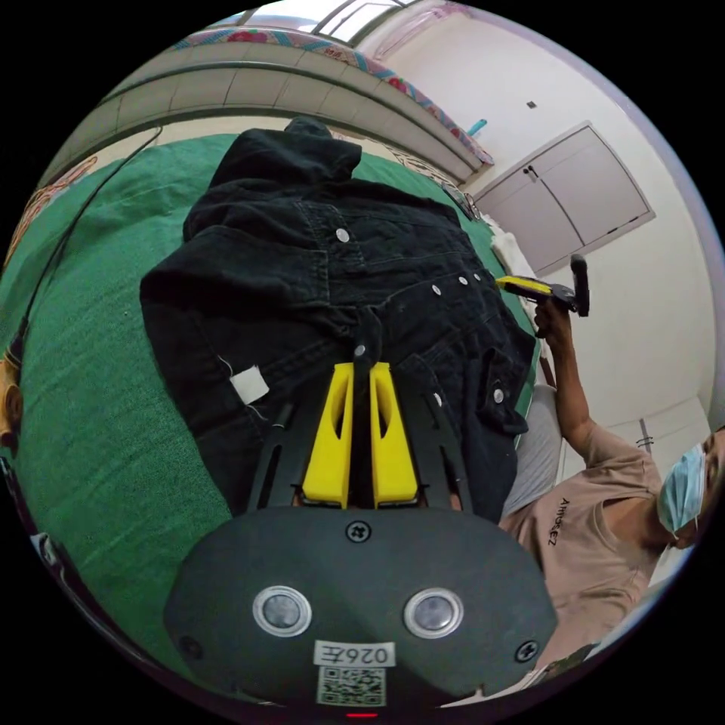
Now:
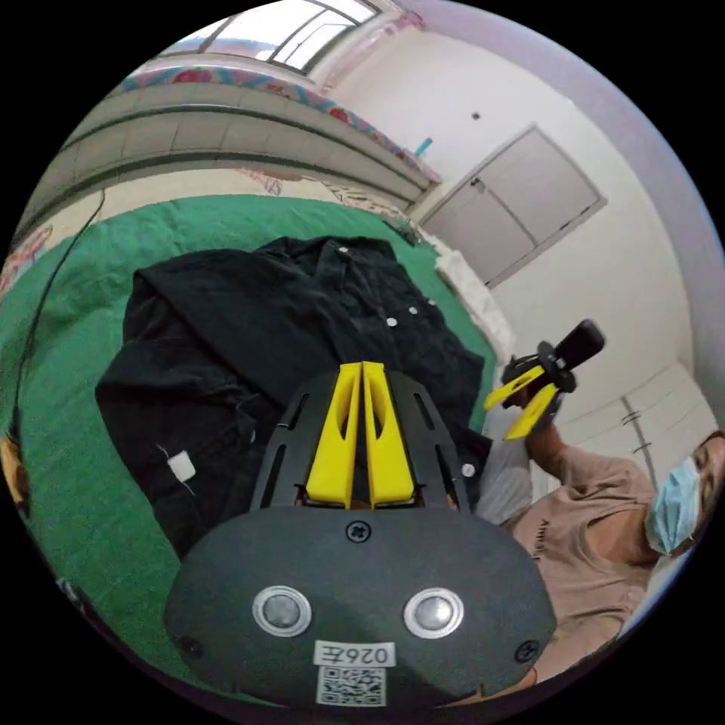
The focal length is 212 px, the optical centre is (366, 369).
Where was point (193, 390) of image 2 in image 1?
[275, 295]
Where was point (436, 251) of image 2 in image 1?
[490, 229]
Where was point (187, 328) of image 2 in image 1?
[272, 234]
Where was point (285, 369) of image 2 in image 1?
[371, 298]
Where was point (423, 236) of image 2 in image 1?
[478, 212]
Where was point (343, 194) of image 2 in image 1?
[404, 159]
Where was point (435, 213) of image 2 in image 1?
[486, 194]
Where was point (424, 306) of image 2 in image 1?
[485, 276]
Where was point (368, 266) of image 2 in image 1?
[438, 226]
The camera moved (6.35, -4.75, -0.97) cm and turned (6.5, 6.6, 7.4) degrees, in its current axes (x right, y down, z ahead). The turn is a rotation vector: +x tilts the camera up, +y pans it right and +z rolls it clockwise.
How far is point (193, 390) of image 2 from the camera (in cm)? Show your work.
Same point in image 1: (275, 295)
Lens distortion: too large to triangulate
Depth by eye ≈ 15.3 cm
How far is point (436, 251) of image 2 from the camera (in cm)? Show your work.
Same point in image 1: (490, 229)
Lens distortion: too large to triangulate
Depth by eye ≈ 86.9 cm
